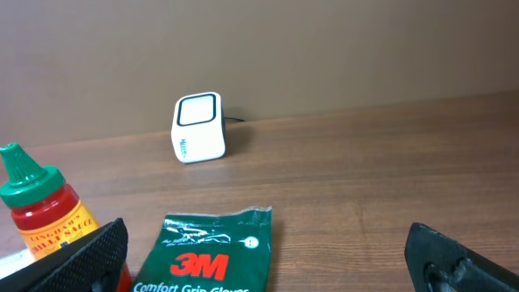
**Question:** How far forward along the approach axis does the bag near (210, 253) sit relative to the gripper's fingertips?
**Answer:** About 153 mm.

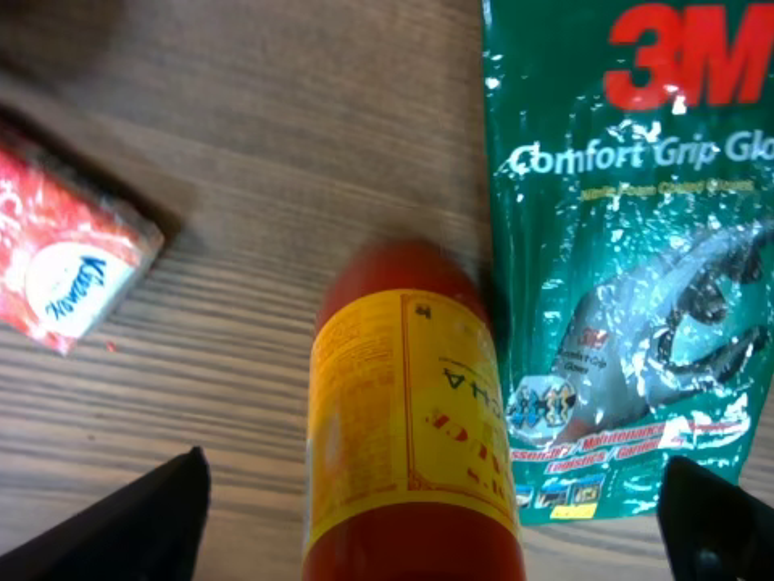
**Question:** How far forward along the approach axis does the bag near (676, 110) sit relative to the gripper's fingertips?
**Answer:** About 107 mm.

